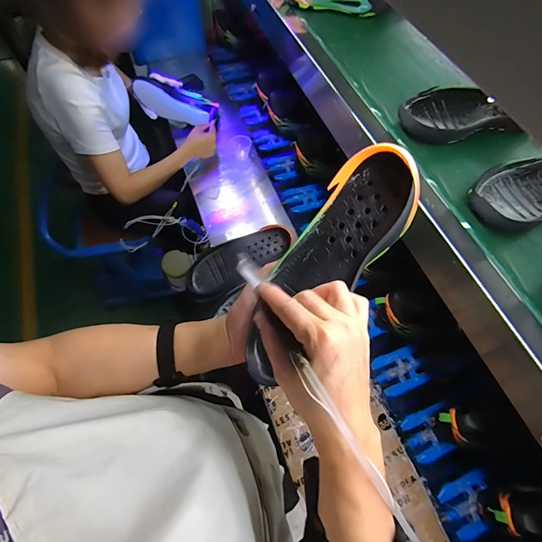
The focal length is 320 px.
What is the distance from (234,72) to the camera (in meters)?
1.339

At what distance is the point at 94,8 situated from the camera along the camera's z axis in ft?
2.534

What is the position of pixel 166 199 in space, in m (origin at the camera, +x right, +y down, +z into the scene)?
(-0.372, -0.256, 1.142)

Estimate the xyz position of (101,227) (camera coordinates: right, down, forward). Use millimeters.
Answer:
(-676, -174, 1274)

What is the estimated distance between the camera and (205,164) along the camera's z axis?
1.018m

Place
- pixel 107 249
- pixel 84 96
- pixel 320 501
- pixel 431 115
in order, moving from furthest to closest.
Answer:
pixel 107 249
pixel 84 96
pixel 431 115
pixel 320 501

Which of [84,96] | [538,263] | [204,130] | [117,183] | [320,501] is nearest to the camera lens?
[320,501]

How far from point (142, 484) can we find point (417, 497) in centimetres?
64.0

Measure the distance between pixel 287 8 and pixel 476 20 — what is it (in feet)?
1.703

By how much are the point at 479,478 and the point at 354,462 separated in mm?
690

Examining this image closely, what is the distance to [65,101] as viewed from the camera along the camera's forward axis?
724 mm

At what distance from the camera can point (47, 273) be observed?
1668mm

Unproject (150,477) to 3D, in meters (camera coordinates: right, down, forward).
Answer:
(-0.091, 0.157, 0.243)

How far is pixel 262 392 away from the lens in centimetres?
71.3

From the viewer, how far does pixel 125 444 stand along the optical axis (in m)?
0.259

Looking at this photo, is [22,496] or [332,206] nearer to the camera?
[22,496]

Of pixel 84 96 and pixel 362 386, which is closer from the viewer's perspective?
pixel 362 386

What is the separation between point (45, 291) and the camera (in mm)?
1680

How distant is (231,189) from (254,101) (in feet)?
1.544

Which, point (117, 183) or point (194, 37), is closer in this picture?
point (117, 183)

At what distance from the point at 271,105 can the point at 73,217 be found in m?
0.938

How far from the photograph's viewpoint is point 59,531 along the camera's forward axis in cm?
18.0

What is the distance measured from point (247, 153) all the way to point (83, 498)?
39.25 inches
